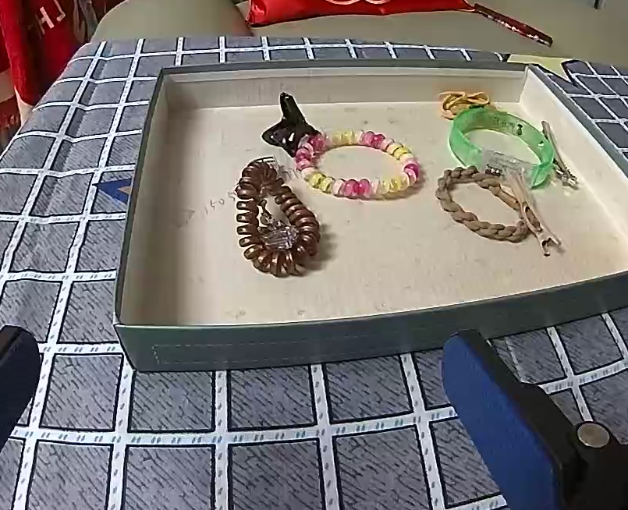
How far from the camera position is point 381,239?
246mm

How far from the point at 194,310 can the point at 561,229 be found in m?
0.21

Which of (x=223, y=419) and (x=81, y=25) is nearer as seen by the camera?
(x=223, y=419)

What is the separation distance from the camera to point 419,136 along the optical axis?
313 millimetres

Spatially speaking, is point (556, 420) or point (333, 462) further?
point (333, 462)

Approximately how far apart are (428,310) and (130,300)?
4.57 inches

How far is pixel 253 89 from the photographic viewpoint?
12.63 inches

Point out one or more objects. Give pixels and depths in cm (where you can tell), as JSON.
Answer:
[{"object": "blue-grey checked cloth", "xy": [233, 501], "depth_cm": 15.7}, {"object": "brown coil bracelet", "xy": [278, 221]}, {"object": "braided brown band", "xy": [479, 203]}, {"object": "green bangle", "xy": [501, 136]}, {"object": "shallow grey-green tray", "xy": [257, 349], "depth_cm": 18.2}]

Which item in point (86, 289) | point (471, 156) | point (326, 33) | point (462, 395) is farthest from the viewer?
point (326, 33)

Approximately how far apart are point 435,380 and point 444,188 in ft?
0.39

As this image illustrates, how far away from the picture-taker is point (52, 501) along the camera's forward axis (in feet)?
0.48

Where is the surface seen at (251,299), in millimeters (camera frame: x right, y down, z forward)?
(-28, 20, 216)

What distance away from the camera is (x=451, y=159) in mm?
297

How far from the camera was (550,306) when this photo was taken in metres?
0.20

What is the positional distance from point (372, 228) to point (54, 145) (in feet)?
0.72

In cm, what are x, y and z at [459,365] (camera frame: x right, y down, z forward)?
(3.2, 2.5, 10.2)

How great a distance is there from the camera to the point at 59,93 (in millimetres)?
330

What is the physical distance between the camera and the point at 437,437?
17.9 centimetres
